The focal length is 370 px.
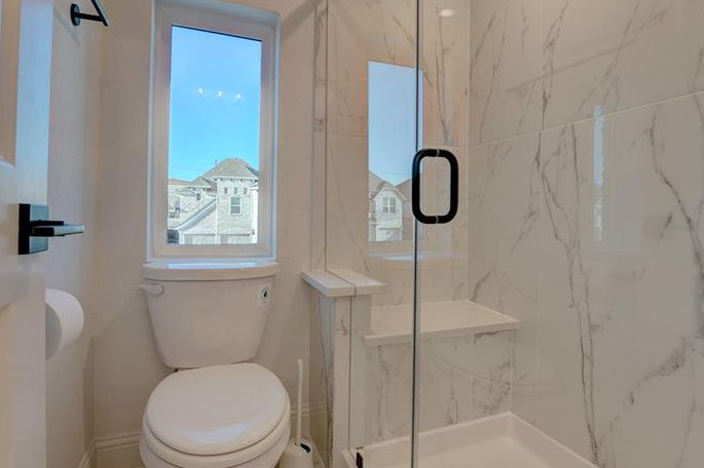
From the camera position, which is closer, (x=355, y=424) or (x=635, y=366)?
(x=635, y=366)

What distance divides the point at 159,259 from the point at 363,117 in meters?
1.04

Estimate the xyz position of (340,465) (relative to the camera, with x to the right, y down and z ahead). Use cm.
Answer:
(-4, 85, 143)

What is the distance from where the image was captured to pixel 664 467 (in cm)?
113

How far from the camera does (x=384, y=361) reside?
1.38 meters

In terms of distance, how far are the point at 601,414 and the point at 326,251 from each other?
1172mm

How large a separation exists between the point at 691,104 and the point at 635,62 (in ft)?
0.77

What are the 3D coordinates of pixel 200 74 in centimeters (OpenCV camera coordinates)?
(-67, -72, 164)

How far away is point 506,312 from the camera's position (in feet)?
5.39

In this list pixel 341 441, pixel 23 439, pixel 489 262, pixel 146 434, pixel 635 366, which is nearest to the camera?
pixel 23 439

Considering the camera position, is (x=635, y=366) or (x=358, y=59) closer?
(x=635, y=366)

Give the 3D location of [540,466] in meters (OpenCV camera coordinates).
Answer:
(0.72, 0.88, 1.46)

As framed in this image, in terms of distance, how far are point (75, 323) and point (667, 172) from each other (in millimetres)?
1573

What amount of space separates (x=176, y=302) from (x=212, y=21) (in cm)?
122

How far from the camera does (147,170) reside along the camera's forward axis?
1457 mm

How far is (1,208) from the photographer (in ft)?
1.52

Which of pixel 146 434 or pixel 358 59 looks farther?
pixel 358 59

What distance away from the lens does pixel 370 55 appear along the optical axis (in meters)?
1.46

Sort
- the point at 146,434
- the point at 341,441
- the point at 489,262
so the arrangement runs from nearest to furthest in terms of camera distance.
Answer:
1. the point at 146,434
2. the point at 341,441
3. the point at 489,262

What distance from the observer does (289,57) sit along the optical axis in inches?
63.4

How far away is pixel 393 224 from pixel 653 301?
2.79 ft

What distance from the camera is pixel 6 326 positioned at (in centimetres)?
49

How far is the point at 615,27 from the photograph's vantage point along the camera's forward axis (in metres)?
1.23
